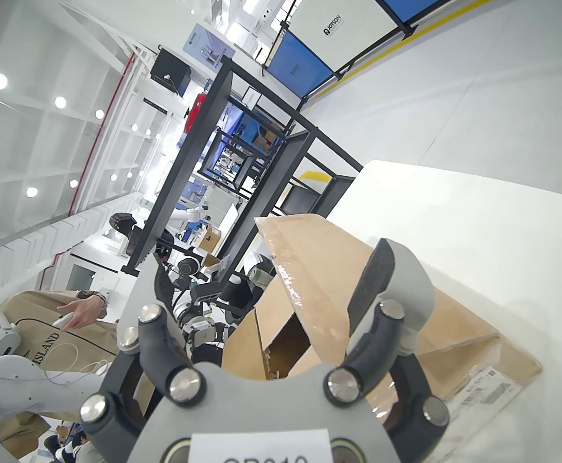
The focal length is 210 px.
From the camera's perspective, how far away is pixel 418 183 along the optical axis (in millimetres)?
426

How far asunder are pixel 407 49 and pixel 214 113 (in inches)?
90.09

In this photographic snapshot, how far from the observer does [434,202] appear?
1.232ft

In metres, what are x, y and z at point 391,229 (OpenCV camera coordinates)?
(0.249, -0.003, 0.435)

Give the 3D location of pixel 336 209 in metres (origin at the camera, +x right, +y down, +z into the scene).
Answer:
(0.196, -0.065, 0.644)

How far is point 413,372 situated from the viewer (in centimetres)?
7.4

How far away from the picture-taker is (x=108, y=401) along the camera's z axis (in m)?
0.062

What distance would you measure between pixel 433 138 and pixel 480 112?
0.249m

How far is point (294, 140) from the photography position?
0.900m

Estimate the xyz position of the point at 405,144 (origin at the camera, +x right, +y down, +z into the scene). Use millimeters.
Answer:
(896, -589, 1370)

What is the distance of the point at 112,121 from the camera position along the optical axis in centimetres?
442.1

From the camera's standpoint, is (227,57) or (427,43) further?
(427,43)

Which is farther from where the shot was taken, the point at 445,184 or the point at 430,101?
the point at 430,101

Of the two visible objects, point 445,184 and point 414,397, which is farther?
point 445,184

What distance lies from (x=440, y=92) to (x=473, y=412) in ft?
5.905

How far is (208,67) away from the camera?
353.6 centimetres

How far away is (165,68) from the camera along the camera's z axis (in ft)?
11.253

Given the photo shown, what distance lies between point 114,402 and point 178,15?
5.051 meters

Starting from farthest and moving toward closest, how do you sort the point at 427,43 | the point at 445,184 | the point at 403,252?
the point at 427,43
the point at 445,184
the point at 403,252

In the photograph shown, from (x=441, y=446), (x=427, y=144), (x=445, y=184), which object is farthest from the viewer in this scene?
(x=427, y=144)

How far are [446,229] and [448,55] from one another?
1.891 m

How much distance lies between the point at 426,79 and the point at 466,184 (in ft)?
5.744

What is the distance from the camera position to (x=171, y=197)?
0.809 metres
